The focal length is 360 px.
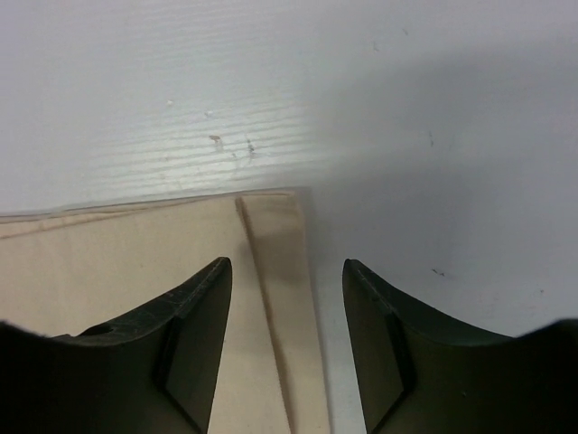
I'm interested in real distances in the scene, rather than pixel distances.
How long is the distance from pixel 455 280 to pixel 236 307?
0.349 ft

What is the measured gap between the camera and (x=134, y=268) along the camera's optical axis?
0.180m

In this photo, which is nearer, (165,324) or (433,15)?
(165,324)

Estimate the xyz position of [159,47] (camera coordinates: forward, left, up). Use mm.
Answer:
(160, 58, 76)

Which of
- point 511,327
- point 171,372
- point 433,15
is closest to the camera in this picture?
point 171,372

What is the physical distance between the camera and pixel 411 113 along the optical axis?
0.154 meters

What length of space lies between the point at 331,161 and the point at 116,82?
0.107 meters

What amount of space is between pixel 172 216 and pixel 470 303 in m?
0.149

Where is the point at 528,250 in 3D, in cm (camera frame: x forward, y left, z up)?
(16.0, -11.0, -1.5)

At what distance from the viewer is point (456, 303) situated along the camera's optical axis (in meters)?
0.167

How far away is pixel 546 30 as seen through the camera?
143 millimetres

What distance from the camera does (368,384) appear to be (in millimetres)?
100

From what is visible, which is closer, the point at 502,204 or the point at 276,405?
the point at 502,204

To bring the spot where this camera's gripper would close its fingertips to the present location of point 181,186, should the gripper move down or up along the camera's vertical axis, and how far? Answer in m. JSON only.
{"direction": "up", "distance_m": 0.033}

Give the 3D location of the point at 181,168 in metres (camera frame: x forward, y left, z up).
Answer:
(0.169, 0.050, 0.022)

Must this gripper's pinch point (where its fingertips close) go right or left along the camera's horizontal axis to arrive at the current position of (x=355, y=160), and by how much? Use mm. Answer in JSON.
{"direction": "right", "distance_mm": 34}

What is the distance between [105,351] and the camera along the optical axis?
0.051 meters

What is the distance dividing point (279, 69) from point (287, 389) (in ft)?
0.516

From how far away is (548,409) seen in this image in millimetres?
36

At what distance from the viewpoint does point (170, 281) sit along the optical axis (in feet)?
0.590

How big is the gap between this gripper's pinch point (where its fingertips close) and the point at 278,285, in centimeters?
2.9

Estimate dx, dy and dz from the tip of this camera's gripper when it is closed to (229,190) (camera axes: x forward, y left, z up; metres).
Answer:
(0.019, 0.024, 0.031)

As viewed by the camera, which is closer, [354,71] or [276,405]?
[354,71]

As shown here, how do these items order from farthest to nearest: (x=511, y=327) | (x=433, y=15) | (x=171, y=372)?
(x=511, y=327), (x=433, y=15), (x=171, y=372)

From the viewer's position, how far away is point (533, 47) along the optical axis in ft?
0.474

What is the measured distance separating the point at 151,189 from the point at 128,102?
0.042m
